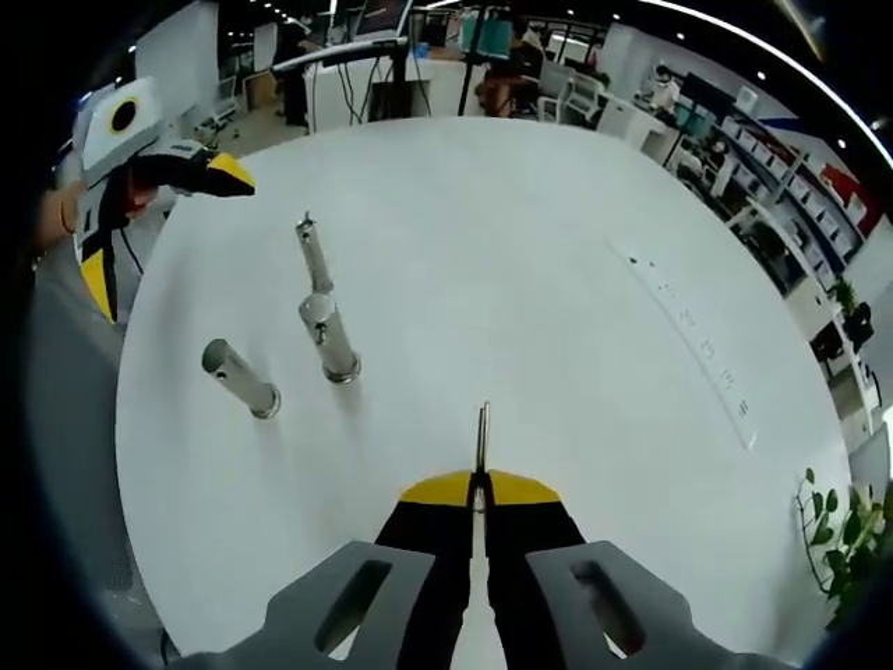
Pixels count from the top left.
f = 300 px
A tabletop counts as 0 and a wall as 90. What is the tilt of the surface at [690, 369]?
0°.
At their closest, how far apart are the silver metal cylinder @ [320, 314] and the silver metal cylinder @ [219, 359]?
3.7 cm.
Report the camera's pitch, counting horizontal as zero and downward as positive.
57°.
